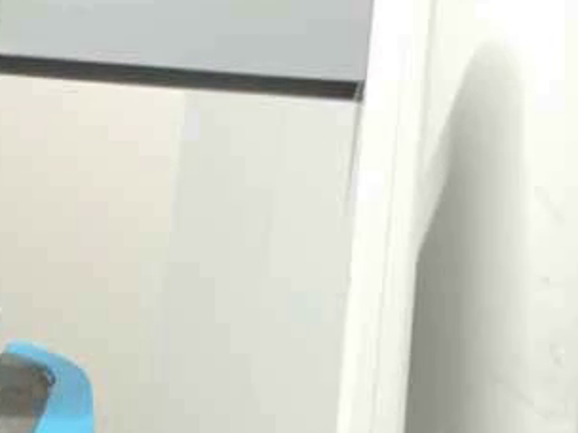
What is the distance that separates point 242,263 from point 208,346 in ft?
0.20

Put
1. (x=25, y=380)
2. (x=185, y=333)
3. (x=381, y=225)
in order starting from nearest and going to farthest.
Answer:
(x=25, y=380)
(x=381, y=225)
(x=185, y=333)

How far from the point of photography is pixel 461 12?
0.34 meters

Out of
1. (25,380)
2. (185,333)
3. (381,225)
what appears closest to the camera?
(25,380)

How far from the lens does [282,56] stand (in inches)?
11.39

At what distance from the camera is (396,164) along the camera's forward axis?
0.900 feet

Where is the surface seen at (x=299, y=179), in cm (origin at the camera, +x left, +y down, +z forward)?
(-0.5, -1.8, 41.8)

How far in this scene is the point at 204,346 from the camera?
49.4cm

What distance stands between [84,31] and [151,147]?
0.79 metres

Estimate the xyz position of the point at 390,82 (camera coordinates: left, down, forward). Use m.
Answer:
(-0.032, -0.043, 0.282)

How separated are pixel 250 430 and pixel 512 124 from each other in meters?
0.21

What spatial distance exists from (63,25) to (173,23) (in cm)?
3.9

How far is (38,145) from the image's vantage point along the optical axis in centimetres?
107.0

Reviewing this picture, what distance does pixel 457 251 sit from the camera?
322 millimetres

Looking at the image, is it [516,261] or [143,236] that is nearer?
[516,261]

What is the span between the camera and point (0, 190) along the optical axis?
1.07 m

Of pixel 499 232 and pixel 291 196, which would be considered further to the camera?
pixel 291 196

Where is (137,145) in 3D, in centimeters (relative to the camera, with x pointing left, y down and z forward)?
(19.5, -9.3, 106.8)

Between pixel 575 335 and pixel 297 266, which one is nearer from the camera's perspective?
pixel 575 335

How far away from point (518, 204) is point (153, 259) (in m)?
0.80

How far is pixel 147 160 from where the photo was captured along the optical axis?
1.07 m

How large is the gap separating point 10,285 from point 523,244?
88.5cm

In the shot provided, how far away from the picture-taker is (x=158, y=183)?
3.489 ft
